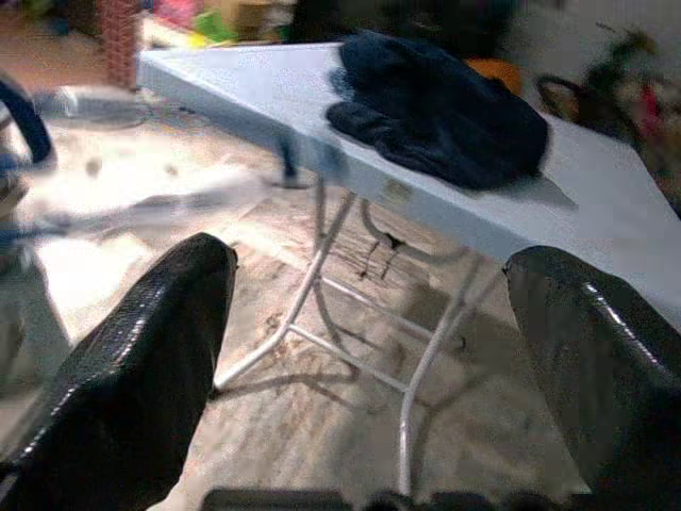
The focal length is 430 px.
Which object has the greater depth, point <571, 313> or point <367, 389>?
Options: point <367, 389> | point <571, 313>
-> point <367, 389>
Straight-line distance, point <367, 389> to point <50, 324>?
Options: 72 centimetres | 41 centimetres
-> 72 centimetres
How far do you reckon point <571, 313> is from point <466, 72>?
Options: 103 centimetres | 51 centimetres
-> 51 centimetres
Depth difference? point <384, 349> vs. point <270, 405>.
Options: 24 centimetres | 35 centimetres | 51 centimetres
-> 24 centimetres
